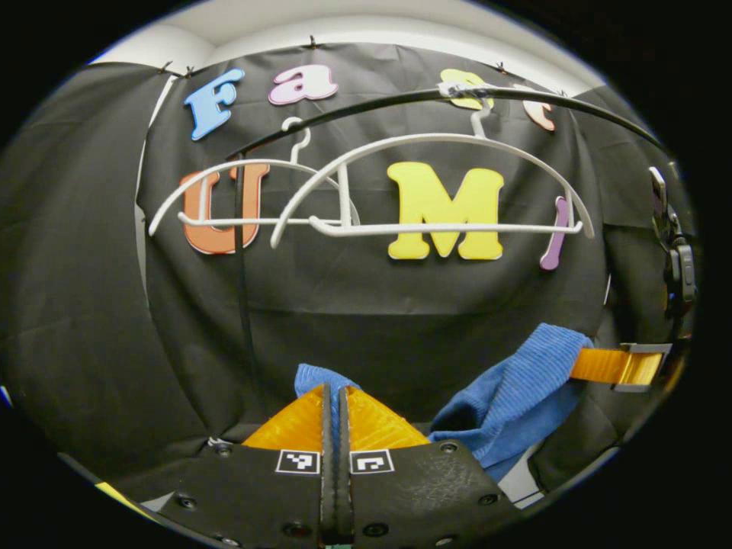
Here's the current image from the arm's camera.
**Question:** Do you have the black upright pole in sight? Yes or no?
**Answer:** yes

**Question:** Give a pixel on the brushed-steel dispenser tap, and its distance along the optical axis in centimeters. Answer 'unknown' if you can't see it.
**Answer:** unknown

